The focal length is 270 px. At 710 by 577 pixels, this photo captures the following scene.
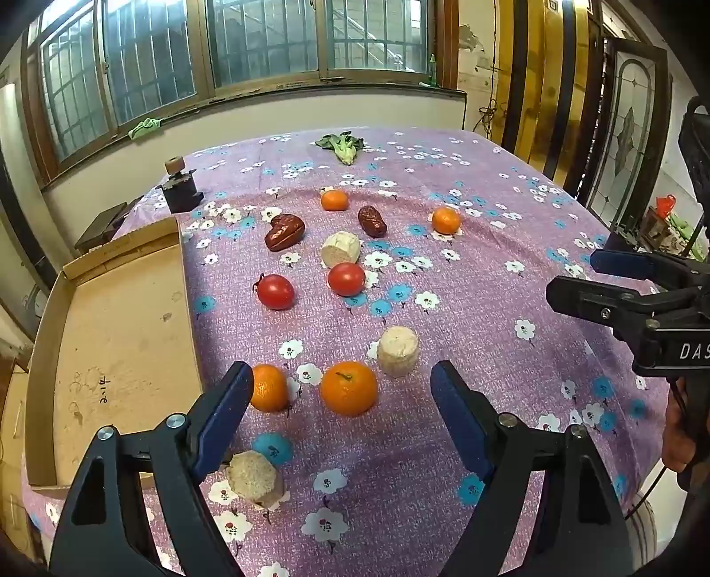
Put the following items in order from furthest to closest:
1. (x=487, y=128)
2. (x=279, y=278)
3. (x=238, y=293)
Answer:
(x=487, y=128), (x=238, y=293), (x=279, y=278)

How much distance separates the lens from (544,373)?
0.174 m

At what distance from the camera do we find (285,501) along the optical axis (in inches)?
4.99

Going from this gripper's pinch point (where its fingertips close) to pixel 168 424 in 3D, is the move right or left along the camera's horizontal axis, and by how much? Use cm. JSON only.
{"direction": "left", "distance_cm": 5.4}

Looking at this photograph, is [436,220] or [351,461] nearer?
[351,461]

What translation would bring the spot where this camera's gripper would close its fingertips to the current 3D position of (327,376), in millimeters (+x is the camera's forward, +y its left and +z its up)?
(35, 8, -18)

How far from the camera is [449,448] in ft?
0.484

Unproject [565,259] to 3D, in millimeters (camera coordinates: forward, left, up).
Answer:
(274, -300, 42)

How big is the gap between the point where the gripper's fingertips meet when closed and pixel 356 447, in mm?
68

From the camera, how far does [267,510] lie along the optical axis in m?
0.122

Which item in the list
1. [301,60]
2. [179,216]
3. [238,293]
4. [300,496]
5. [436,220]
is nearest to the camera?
[300,496]

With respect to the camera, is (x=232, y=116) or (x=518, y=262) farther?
(x=232, y=116)

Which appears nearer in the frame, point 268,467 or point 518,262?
point 268,467

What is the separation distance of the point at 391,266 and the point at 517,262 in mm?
150

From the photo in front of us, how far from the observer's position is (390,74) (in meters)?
1.120

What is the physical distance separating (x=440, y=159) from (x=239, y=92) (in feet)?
3.884

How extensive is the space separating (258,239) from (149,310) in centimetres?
15.4

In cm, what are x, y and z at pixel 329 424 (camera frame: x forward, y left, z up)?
(16.5, 0.8, -8.8)

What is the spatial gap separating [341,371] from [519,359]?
150mm

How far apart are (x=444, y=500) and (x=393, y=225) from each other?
286 millimetres

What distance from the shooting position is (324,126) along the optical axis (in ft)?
3.975

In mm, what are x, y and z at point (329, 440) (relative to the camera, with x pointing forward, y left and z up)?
(157, 8, -96)

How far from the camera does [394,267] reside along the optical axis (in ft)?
0.874

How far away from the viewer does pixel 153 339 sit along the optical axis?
0.208 metres

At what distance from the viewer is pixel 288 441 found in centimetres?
15.7

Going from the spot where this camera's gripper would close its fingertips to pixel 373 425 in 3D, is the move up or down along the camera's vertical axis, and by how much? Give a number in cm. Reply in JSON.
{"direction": "down", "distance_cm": 5.3}

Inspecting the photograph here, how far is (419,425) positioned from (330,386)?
2.60 inches
